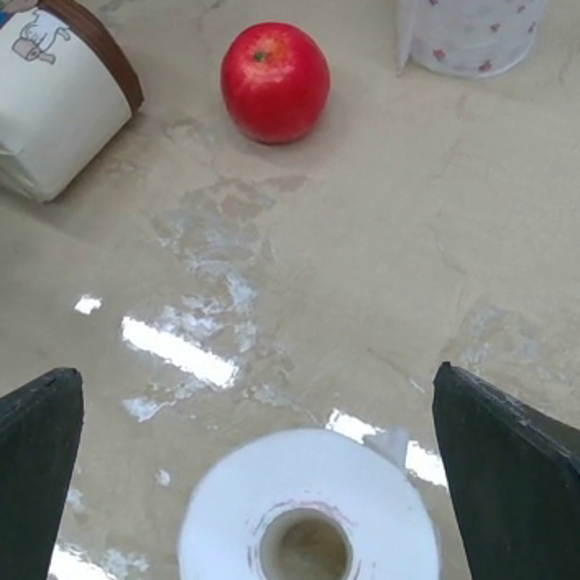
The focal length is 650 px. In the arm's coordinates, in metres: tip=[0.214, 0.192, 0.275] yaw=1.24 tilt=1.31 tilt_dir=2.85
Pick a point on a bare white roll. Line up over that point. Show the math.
Bare white roll: at (301, 501)
Going straight down, the gripper lands at: (305, 481)
Offset right in the image: about -0.002 m
Offset up in the image: about -0.008 m
Image right, in the arm's axes = (cos(yaw), sin(yaw)) = (cos(1.24), sin(1.24)) = (0.325, 0.946)
Image up, in the arm's axes = (-sin(yaw), cos(yaw)) = (-0.946, 0.325)
Move = offset right * image right + offset up * image up = -0.002 * (0.325, 0.946) + (-0.008) * (-0.946, 0.325) = (0.007, -0.004) m
New position = tip + move = (0.214, 0.192) + (0.007, -0.004) = (0.221, 0.188) m
Distance to move = sqrt(0.007^2 + (-0.004)^2) = 0.008 m
Lined up to begin with (within 0.02 m)? 0.008 < 0.02, so yes
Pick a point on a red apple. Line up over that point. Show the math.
Red apple: at (275, 79)
Going straight down, the gripper lands at: (305, 481)
Offset right in the image: about -0.015 m
Offset up in the image: about 0.262 m
Image right, in the arm's axes = (cos(yaw), sin(yaw)) = (cos(1.24), sin(1.24)) = (0.325, 0.946)
Image up, in the arm's axes = (-sin(yaw), cos(yaw)) = (-0.946, 0.325)
Move = offset right * image right + offset up * image up = -0.015 * (0.325, 0.946) + 0.262 * (-0.946, 0.325) = (-0.253, 0.071) m
New position = tip + move = (0.214, 0.192) + (-0.253, 0.071) = (-0.039, 0.263) m
Distance to move = sqrt((-0.253)^2 + 0.071^2) = 0.263 m
Lined up to begin with (within 0.02 m)? 0.263 >= 0.02, so no
